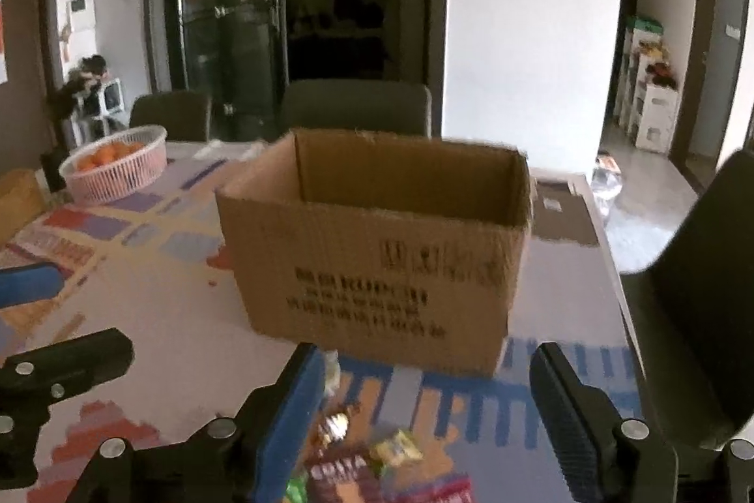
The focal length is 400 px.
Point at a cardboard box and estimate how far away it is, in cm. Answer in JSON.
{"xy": [376, 246], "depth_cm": 26.5}
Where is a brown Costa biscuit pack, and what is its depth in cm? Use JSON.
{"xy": [347, 490], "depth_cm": 22.4}
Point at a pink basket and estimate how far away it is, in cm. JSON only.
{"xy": [133, 172], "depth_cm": 59.7}
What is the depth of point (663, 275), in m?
0.748
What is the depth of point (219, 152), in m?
0.775
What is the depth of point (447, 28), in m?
1.279
